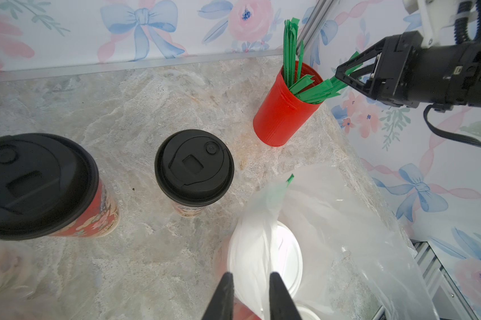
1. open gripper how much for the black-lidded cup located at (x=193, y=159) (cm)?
I'd put it at 8.4 cm.
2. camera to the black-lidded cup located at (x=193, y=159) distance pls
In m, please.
Roughly 0.211 m from the viewpoint.
